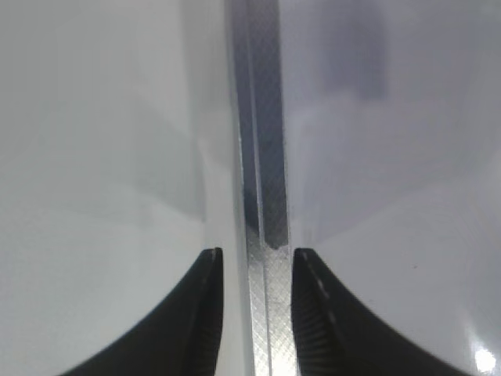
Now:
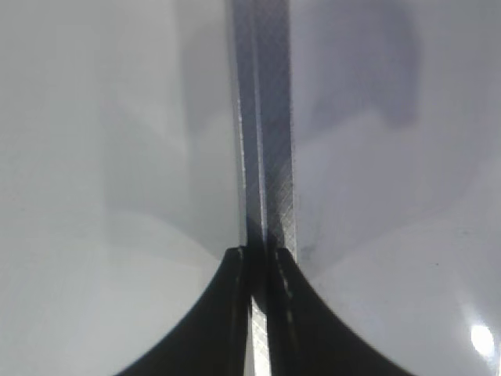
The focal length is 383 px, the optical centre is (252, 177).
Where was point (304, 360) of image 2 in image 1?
on the gripper
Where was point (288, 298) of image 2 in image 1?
on the gripper
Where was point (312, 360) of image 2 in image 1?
on the gripper
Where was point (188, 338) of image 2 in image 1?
on the gripper
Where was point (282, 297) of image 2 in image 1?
on the gripper
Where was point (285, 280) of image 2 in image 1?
on the gripper
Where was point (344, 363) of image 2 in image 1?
on the gripper
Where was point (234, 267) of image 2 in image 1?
on the gripper
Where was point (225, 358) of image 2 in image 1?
on the gripper
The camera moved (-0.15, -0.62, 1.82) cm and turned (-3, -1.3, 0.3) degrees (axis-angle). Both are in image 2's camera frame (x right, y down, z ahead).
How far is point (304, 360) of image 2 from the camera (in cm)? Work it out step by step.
In image 1: it moves with the camera, so can't triangulate
Estimated depth ≈ 6.4 cm
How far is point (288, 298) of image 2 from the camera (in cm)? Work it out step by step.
In image 1: it moves with the camera, so can't triangulate
Estimated depth ≈ 8.8 cm
